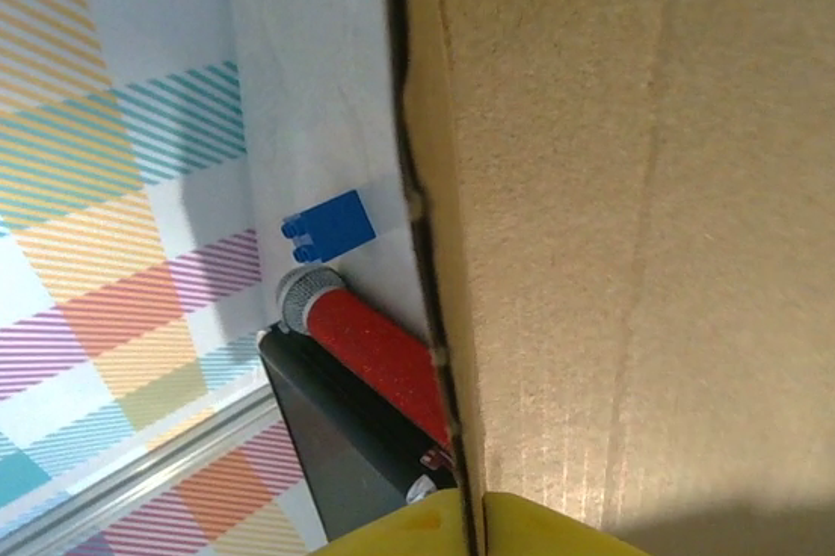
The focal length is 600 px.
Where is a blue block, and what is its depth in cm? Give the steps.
Pixel: (334, 227)
Edge pixels: (295, 244), (366, 213)
Size in the image = sqrt((366 - 295)**2 + (244 - 213)**2) = 77 px
Real size ~ 4.6 cm
Depth = focal length * real size / size in the image = 600 * 4.6 / 77 = 35.8 cm
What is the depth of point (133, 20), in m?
0.34
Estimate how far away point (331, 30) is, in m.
0.30
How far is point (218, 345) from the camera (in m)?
0.65
